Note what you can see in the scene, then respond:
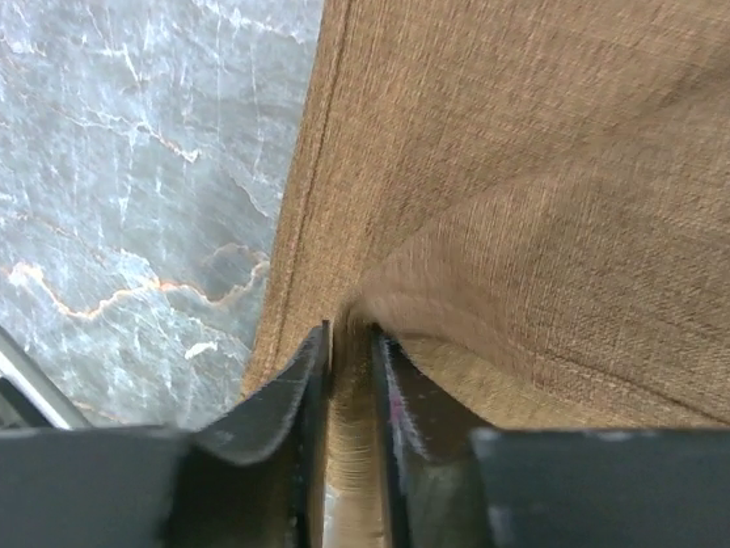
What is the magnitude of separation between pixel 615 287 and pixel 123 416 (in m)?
0.258

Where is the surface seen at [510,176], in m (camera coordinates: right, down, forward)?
(0.042, -0.028, 0.147)

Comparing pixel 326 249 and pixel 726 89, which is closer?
pixel 726 89

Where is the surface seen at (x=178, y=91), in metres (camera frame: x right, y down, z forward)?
(-0.072, -0.071, 0.196)

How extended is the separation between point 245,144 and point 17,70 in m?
0.142

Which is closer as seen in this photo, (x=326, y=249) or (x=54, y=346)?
(x=326, y=249)

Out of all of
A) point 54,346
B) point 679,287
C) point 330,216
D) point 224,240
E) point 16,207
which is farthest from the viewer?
point 54,346

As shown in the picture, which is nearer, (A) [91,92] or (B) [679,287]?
(B) [679,287]

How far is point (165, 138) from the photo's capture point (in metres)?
0.206

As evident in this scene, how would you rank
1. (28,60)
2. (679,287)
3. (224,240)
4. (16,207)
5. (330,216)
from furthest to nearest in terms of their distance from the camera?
(16,207) > (28,60) > (224,240) > (330,216) > (679,287)

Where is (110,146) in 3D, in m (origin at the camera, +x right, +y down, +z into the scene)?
(-0.112, -0.057, 0.223)

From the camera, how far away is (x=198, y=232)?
0.696 ft

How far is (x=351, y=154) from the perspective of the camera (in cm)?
16.8

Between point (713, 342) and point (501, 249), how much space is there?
52 millimetres

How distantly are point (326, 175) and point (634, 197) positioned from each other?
95 mm

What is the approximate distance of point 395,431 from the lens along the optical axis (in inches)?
3.11

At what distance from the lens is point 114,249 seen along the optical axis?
24.2cm

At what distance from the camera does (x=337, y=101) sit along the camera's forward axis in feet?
0.541

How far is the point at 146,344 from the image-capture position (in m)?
0.250

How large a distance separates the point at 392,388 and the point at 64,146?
0.722 feet

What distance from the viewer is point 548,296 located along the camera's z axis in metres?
0.129

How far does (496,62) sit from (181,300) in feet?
0.539

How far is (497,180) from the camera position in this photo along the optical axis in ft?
0.488
